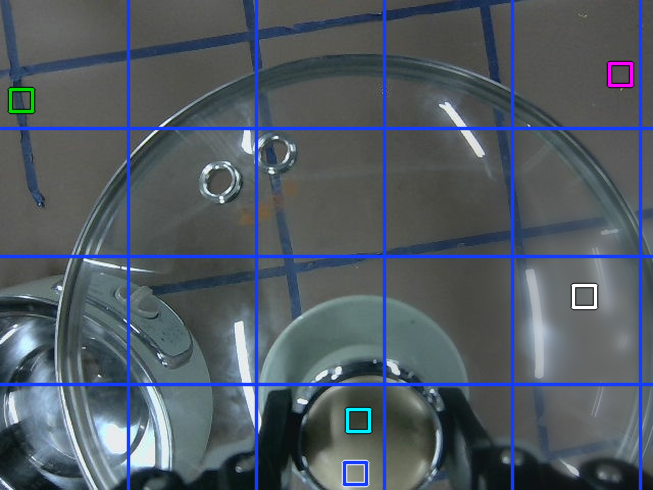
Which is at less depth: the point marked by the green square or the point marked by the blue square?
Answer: The point marked by the blue square.
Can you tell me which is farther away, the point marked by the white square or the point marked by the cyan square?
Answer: The point marked by the white square.
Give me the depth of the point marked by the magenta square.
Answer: ~48.0 centimetres.
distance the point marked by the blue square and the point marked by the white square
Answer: ~41.5 centimetres.
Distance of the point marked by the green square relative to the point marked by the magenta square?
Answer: ~60.8 centimetres.
